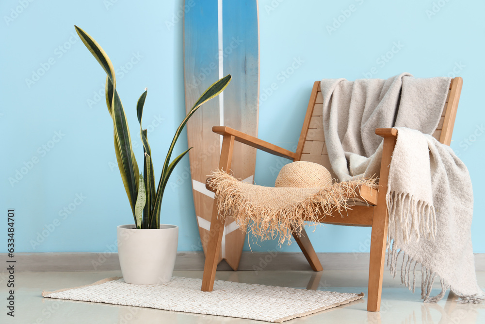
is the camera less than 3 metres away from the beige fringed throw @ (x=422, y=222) yes
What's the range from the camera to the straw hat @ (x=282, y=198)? 1.9 metres
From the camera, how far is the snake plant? 2.1 metres
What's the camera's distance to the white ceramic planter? 2.2 metres
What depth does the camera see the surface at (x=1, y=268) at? 2.5 metres
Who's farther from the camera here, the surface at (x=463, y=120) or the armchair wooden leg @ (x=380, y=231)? the surface at (x=463, y=120)
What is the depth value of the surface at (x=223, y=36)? 2.6 metres
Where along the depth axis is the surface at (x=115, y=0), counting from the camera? 2.6 metres
